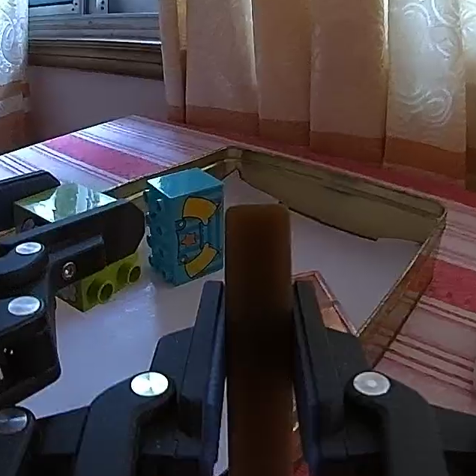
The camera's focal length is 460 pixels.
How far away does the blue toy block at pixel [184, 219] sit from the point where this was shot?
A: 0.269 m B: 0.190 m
A
